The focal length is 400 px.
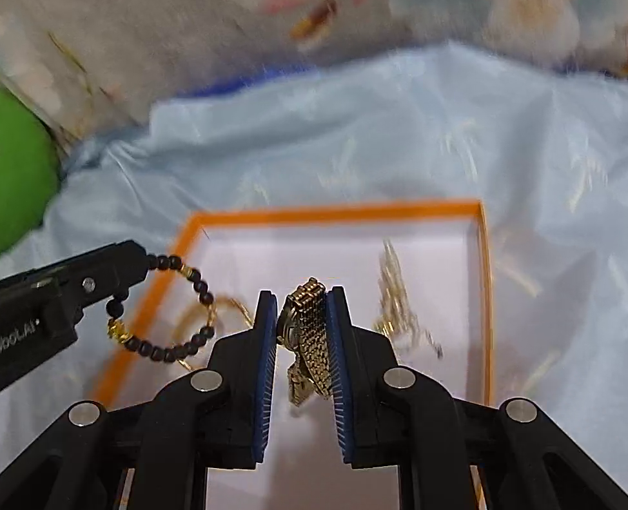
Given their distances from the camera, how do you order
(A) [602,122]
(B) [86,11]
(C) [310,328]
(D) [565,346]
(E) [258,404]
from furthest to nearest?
(B) [86,11] → (A) [602,122] → (D) [565,346] → (C) [310,328] → (E) [258,404]

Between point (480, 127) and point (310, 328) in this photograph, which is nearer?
point (310, 328)

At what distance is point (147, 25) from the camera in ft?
1.04

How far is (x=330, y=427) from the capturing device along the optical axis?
0.19 meters

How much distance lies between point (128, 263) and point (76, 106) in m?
0.41

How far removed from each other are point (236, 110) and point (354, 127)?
4.39 inches

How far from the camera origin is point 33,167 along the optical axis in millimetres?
435

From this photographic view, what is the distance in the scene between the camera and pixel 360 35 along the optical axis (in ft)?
0.99

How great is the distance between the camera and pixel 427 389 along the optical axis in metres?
0.07

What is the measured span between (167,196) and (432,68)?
0.26 metres

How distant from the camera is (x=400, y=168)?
269 mm

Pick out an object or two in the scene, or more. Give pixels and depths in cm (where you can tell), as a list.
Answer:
- tray (481, 288)
- bracelet (171, 340)
- gold watch (309, 340): 12.0 cm

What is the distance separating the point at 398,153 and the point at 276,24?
6.33 inches

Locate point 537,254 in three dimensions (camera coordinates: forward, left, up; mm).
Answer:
(206, -129, -3)

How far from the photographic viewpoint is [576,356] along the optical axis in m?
0.16

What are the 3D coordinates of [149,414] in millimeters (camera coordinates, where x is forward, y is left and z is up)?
(65, 30, -30)

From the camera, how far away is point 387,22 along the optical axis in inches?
11.28

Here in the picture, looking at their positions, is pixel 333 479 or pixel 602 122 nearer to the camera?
pixel 333 479
